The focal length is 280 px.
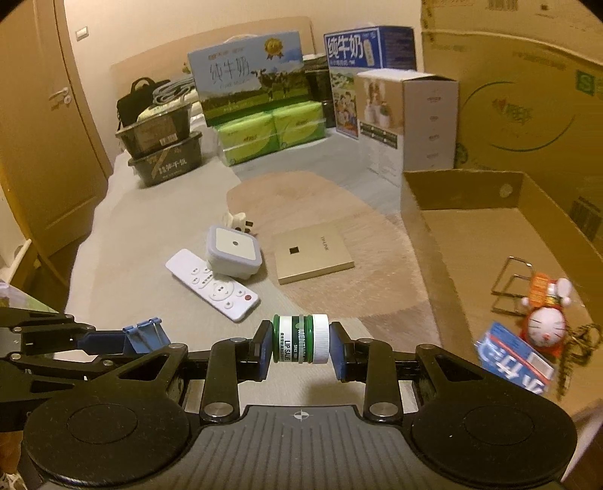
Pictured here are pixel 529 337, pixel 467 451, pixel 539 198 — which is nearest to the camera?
pixel 467 451

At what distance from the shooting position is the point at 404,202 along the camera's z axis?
34.5 centimetres

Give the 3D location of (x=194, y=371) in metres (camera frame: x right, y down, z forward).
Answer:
(-0.036, 0.038, 0.086)

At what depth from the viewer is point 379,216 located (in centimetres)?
38.6

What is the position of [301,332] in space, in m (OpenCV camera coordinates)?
(0.000, 0.032, 0.123)

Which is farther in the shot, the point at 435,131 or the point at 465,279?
the point at 435,131

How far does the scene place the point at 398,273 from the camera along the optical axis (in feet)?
0.986

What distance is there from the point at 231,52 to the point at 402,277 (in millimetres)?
602

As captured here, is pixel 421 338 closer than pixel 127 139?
Yes

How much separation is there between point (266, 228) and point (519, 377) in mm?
355

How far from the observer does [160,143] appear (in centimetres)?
58.6

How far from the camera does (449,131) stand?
1.307 feet

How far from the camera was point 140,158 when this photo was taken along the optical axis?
0.580 m

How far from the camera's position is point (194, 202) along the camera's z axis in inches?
20.11

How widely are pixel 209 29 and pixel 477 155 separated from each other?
1683 mm

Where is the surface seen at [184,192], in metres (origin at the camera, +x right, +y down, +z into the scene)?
(-0.251, -0.146, 0.554)

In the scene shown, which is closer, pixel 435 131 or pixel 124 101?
pixel 435 131

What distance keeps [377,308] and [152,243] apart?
37.2 cm

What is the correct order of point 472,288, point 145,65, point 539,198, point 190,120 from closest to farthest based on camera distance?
point 472,288 → point 539,198 → point 190,120 → point 145,65

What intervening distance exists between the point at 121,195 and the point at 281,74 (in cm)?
52.7

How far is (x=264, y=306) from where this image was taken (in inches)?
11.65

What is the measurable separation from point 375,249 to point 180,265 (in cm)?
24.7

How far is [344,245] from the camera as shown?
1.101ft
